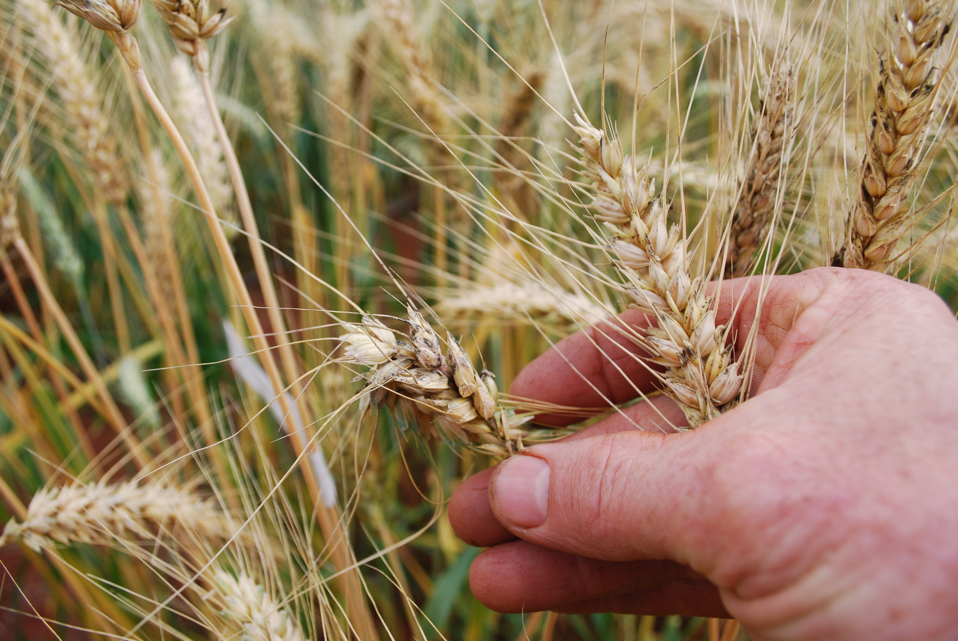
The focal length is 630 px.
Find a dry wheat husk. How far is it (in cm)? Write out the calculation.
Position in the image: (661, 281)
Edges: (578, 117), (718, 413)
Span in pixels = sqrt((718 - 578)^2 + (413 - 117)^2) = 327 px
Actual span ≈ 8.0 cm
Depth = focal length * actual span / span in pixels = 630 * 8.0 / 327 = 15.4 cm
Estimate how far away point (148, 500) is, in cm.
20.7
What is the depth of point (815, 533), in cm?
11.7
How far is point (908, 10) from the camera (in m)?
0.149
